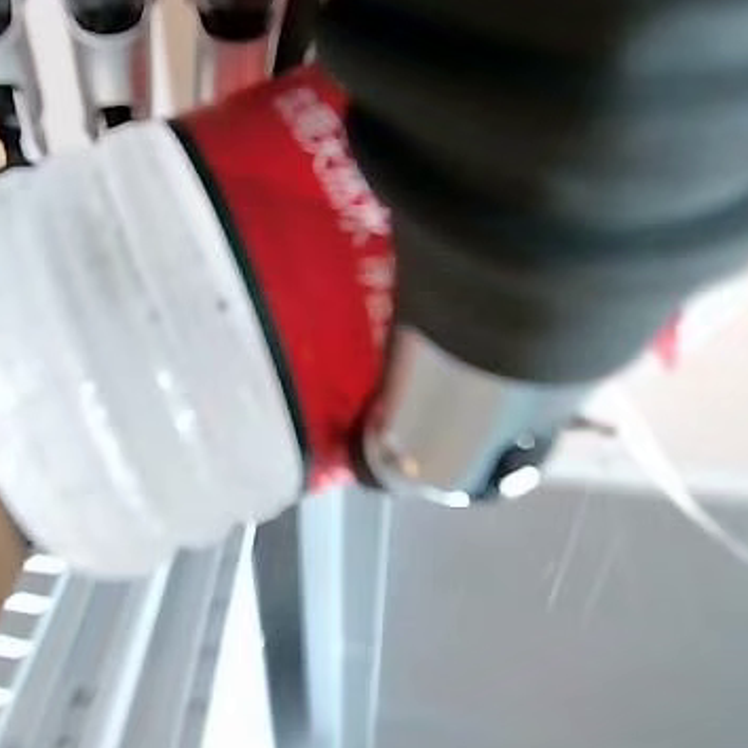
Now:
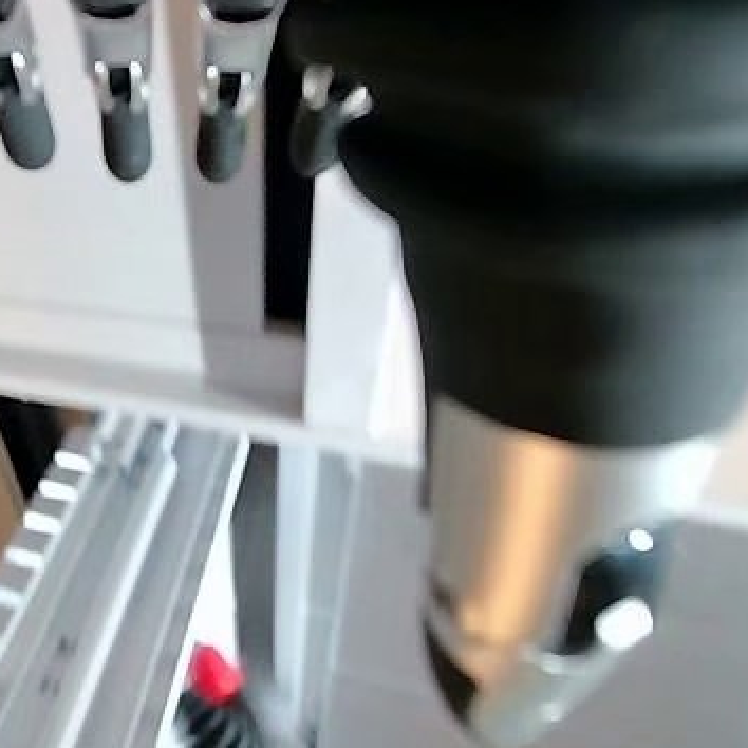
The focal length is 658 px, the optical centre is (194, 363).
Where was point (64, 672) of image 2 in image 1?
[83, 727]
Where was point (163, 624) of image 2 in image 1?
[189, 668]
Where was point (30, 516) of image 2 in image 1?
[33, 559]
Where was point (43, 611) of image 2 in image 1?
[54, 656]
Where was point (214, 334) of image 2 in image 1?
hidden
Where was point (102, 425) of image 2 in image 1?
hidden
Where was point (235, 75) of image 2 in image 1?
moved
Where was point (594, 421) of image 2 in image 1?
on the gripper
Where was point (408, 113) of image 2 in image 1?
on the gripper
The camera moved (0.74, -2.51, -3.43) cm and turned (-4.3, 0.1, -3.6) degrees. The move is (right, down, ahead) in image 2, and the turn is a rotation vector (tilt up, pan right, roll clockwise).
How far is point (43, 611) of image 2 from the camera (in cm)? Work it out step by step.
In image 1: (54, 656)
Lens distortion: small
With the camera's turn undone = (54, 656) rotated by (4.3, -0.1, 3.6) degrees = (41, 590)
Disparity in y = 590 - 611 = -21 px
Pixels from centre = 590 - 363 = 227 px
Depth = (focal length * move down - pixels from centre * move ahead) / disparity = (658 * (-2.51) - 227 * (-3.43)) / (-21) = (-1651.58 - (-778.61)) / (-21) = -872.97 / (-21) = 41.6 cm
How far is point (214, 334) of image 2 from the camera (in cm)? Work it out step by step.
In image 1: hidden, so can't triangulate
Estimated depth ~ 41.0 cm
